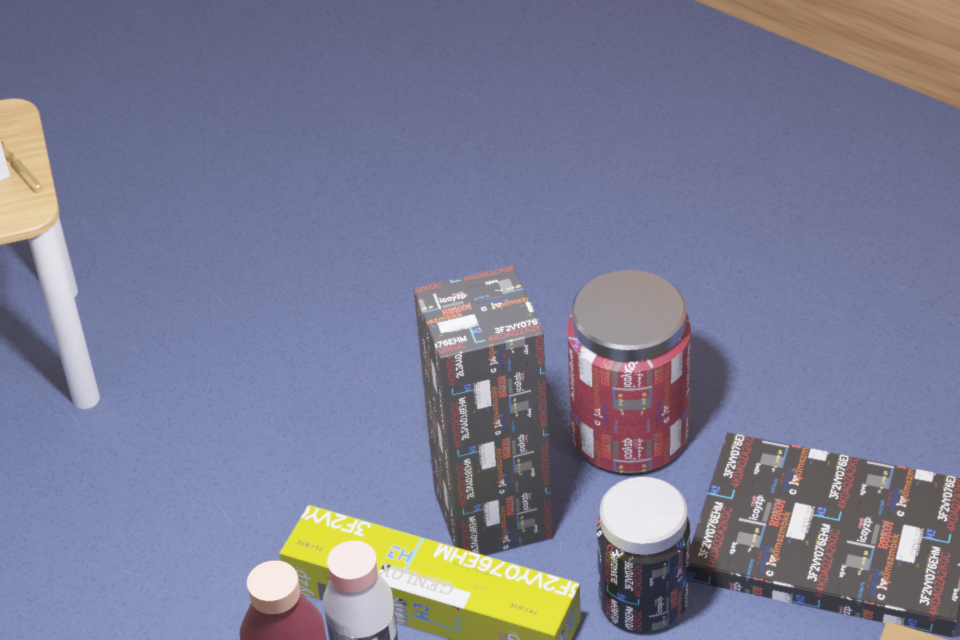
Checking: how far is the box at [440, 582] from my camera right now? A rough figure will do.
1.4 m
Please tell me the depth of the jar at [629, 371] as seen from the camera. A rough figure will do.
1.4 m
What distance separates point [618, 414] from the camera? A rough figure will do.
1.4 m
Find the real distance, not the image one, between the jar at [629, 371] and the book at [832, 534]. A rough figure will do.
0.2 m
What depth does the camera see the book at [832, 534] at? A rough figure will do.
1.4 m
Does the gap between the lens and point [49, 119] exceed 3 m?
no
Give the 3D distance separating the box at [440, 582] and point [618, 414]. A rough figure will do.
0.2 m
